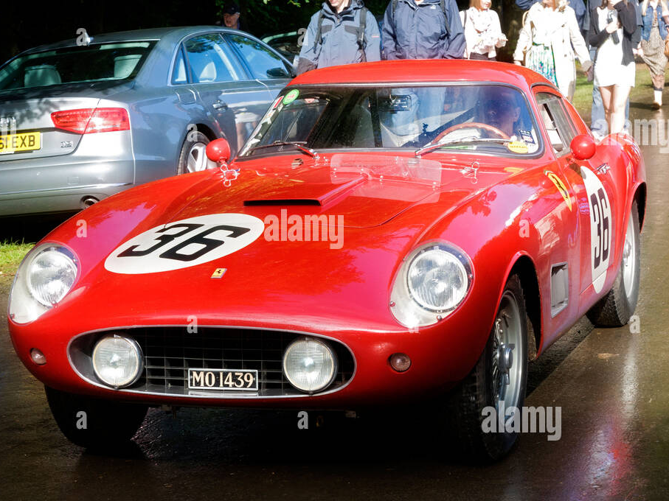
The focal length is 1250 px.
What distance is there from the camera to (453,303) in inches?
176

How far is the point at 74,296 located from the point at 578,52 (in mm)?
9445

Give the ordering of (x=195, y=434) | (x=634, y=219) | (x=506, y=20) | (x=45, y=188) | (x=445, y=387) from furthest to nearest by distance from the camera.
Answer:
(x=506, y=20), (x=45, y=188), (x=634, y=219), (x=195, y=434), (x=445, y=387)

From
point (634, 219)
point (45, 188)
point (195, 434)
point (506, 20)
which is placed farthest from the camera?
point (506, 20)

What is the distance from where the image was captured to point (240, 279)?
15.0 feet

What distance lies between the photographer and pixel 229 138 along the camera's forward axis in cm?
1066

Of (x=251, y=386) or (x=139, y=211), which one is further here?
(x=139, y=211)

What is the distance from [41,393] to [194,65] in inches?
200

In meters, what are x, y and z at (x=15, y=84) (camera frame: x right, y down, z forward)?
(-2.59, -1.35, 10.13)

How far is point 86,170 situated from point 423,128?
12.5 ft

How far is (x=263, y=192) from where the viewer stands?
5.36 meters

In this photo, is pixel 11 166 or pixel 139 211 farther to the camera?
pixel 11 166

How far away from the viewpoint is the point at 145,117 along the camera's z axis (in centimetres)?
950

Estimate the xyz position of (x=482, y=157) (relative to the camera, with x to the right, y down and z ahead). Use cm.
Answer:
(68, -43, 582)

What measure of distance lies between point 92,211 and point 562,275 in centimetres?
209

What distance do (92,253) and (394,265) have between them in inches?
49.9

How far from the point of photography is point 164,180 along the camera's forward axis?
600 centimetres

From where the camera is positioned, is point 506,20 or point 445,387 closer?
point 445,387

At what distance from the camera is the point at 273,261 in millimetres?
4671

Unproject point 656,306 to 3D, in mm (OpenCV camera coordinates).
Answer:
(1905, 330, 7456)

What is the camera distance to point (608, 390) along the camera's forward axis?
582cm

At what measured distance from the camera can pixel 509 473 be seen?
4724 millimetres

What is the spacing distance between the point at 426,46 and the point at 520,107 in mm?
4645
